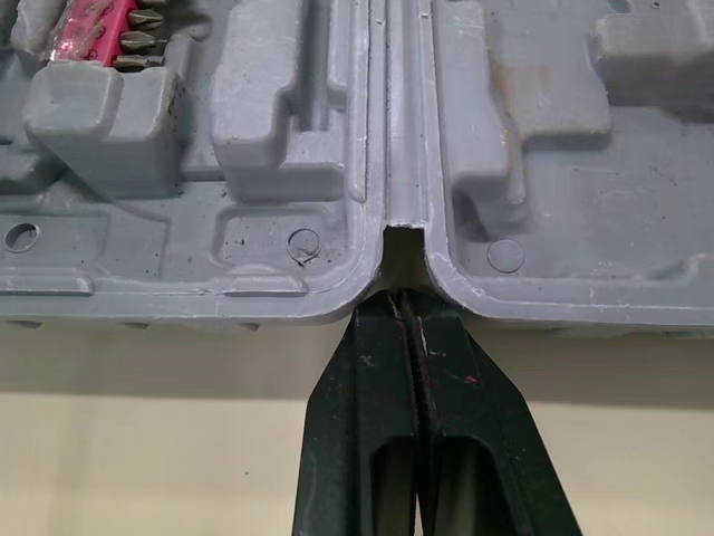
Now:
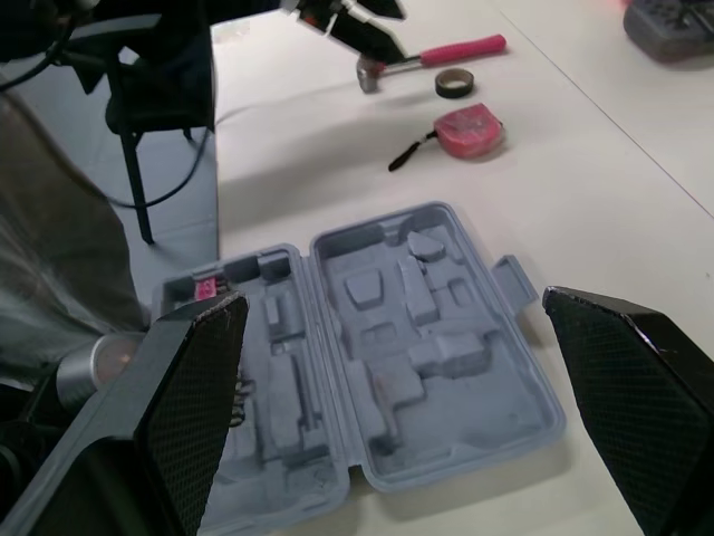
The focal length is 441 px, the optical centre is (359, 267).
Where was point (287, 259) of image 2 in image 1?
out of view
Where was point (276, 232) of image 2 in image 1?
out of view
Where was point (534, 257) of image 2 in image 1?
out of view
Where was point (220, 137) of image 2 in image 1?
out of view
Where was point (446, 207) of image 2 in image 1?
out of view
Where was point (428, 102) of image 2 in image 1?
out of view
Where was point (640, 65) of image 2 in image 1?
out of view
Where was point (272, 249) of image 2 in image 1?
out of view
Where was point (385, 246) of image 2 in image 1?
out of view
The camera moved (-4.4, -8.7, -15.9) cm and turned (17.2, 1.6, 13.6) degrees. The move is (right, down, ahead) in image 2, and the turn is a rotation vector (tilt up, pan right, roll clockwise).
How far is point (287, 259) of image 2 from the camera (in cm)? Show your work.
In image 1: out of view, so can't triangulate
Depth ≈ 34.7 cm
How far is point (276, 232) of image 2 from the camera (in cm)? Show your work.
In image 1: out of view, so can't triangulate
Depth ≈ 39.0 cm
